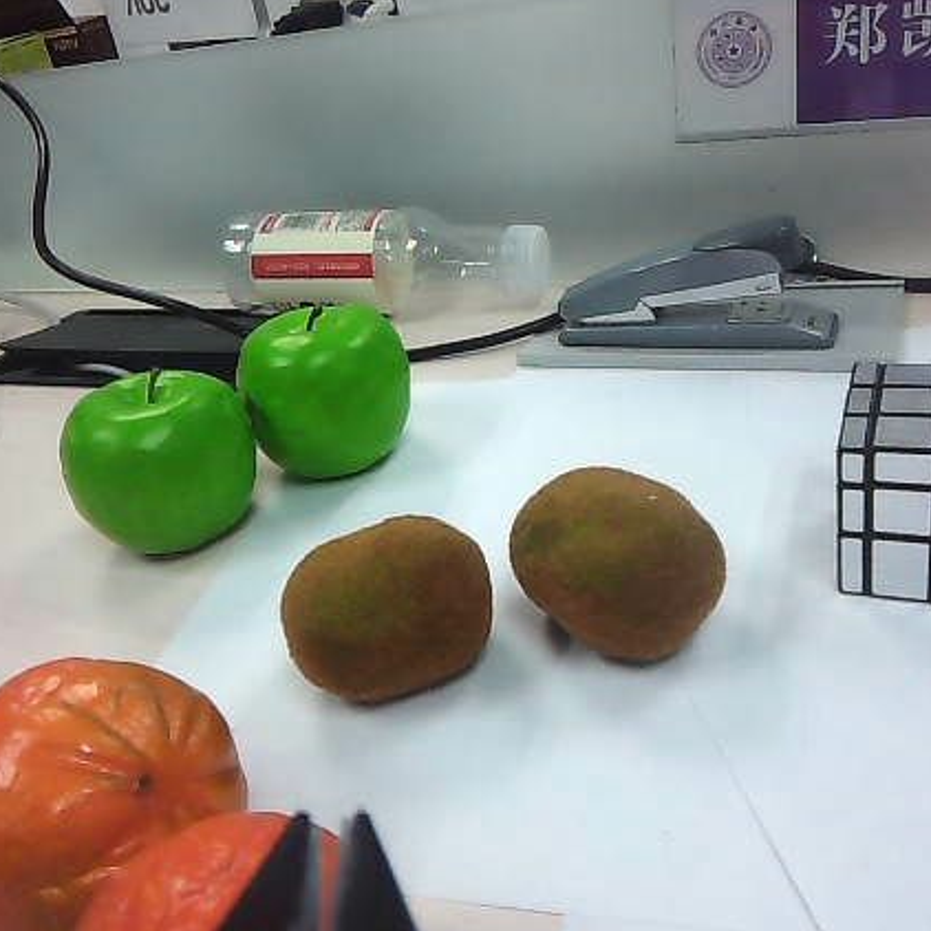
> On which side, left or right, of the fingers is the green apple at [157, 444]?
left
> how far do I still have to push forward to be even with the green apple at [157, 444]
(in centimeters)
27.6
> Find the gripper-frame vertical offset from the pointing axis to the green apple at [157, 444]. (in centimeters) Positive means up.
-13.1
